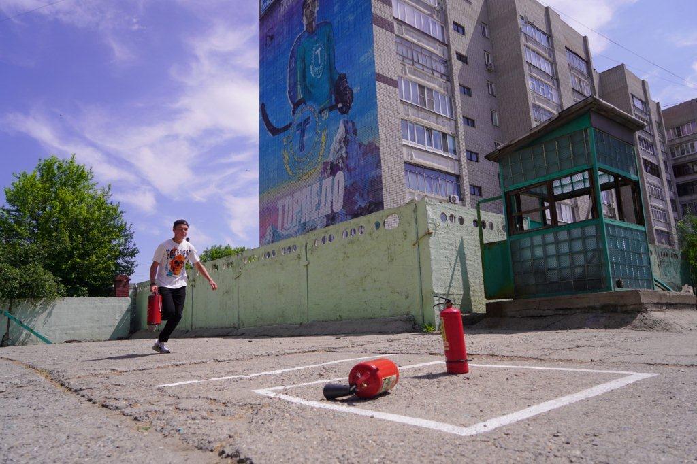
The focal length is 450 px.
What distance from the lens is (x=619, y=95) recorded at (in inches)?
1650

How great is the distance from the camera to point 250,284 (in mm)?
14391

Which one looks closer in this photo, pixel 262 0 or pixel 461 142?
pixel 461 142

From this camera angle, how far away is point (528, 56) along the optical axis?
32219 mm

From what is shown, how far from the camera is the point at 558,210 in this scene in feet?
94.1

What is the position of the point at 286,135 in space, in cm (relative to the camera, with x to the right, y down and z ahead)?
(-422, -657, 3022)

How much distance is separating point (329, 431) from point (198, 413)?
2.93 ft

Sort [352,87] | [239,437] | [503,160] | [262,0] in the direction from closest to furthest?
[239,437]
[503,160]
[352,87]
[262,0]

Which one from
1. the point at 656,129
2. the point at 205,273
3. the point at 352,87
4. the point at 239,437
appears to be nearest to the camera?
the point at 239,437

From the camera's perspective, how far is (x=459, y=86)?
28.9 metres

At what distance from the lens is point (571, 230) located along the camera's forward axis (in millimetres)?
8828

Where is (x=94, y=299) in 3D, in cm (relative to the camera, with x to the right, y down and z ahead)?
(-1232, 325, 2164)

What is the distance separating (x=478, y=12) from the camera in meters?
32.5

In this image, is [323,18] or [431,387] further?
[323,18]

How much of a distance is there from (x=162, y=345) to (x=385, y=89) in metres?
20.5

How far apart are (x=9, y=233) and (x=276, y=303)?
2227cm

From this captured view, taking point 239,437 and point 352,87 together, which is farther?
point 352,87

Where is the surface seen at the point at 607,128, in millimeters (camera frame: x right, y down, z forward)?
(5294, -2108, 9125)

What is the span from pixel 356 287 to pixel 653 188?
141 ft

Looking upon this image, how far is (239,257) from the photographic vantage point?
599 inches

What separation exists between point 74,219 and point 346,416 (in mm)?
30160

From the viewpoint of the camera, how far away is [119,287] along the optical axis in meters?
22.9

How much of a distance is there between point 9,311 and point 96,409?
68.7 feet
